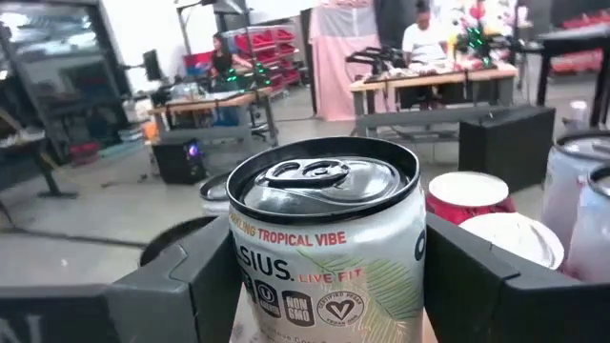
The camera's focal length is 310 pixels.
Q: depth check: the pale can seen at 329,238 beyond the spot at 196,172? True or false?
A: False.
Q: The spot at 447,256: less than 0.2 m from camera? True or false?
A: True.
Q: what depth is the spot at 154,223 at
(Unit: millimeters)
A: 2670 mm.
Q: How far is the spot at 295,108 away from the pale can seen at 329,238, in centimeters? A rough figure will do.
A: 518 cm.
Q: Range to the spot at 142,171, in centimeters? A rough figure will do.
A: 397 cm.
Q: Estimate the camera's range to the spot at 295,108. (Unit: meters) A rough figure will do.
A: 5.15 m.
